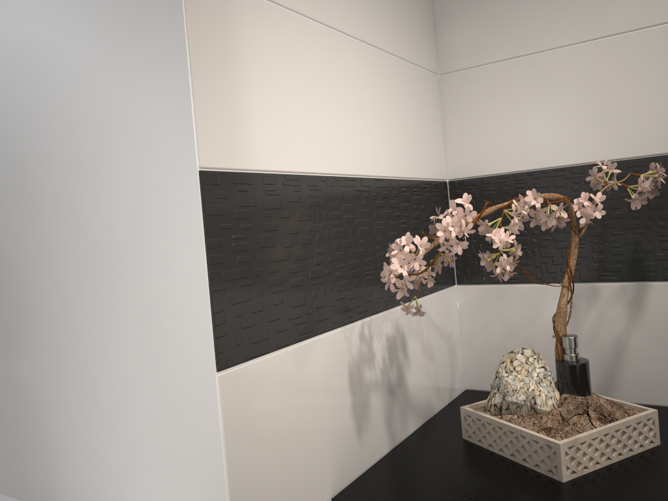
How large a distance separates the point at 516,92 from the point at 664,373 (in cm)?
73

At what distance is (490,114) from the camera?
1466mm

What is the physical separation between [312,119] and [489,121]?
0.63 meters

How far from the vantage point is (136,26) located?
2.74 feet

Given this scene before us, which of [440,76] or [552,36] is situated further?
[440,76]

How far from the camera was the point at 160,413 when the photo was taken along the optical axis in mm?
855

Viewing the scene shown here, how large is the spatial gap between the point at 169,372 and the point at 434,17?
1.15 meters

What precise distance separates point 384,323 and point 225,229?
493mm

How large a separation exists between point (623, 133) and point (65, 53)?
1.15 meters

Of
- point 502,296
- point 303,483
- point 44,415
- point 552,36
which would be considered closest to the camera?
point 303,483

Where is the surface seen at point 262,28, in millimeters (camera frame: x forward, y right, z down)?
(919, -114, -323)

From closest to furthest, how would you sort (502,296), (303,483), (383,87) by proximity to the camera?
(303,483) < (383,87) < (502,296)

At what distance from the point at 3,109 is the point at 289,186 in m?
0.55

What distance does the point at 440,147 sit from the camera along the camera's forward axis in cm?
151

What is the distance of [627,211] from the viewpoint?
4.29ft

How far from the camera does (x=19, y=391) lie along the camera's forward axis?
1.06 m

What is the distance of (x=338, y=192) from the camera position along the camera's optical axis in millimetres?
1078

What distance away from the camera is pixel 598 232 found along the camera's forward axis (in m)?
1.34

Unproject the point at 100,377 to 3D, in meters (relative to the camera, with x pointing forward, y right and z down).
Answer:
(0.93, -0.37, 0.23)

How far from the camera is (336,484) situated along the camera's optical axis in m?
1.01

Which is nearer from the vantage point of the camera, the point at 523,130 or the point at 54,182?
the point at 54,182

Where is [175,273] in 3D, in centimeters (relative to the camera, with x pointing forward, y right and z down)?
(82, -23, 6)

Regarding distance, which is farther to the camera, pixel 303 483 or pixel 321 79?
pixel 321 79
